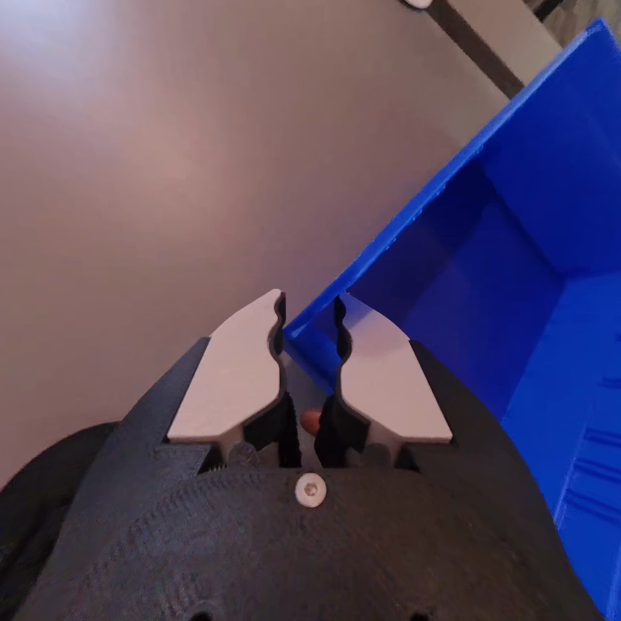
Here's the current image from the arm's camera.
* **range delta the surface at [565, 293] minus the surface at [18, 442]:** 15.2 cm.
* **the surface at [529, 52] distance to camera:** 34.5 cm.
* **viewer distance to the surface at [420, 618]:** 3.7 cm.
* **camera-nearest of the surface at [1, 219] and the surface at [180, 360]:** The surface at [180, 360].
